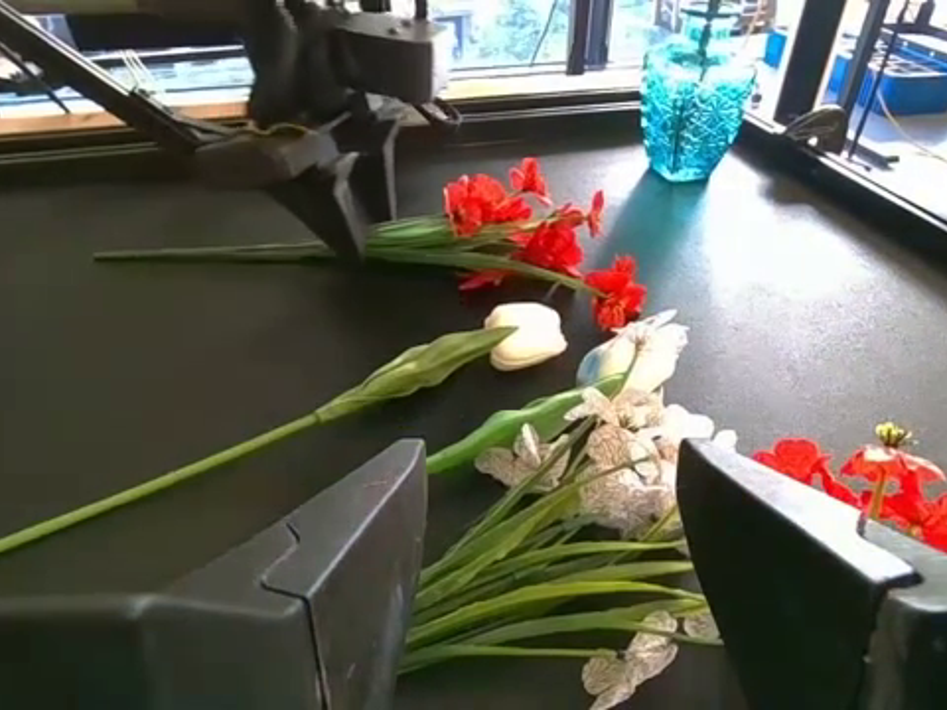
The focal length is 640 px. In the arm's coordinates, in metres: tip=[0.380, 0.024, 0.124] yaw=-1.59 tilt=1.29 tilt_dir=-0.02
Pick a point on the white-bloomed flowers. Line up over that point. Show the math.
White-bloomed flowers: pixel (618, 444)
Spot straight below the gripper: below the picture
Gap right in the picture ≈ 0.029 m
Gap up in the picture ≈ 0.082 m
Picture right, in the arm's axes = (cos(yaw), sin(yaw)) = (cos(-1.59), sin(-1.59)) = (-0.019, -1.000)
Picture up, in the arm's axes = (-sin(yaw), cos(yaw)) = (1.000, -0.019)
Move = gap right × picture right + gap up × picture up = 0.029 × (-0.019, -1.000) + 0.082 × (1.000, -0.019) = (0.081, -0.031) m
New position = tip + move = (0.380, 0.024) + (0.081, -0.031) = (0.461, -0.007) m
Length of the move = √(0.081² + (-0.031)²) = 0.087 m
Lined up already (within 0.02 m)? 0.087 ≥ 0.02, so no
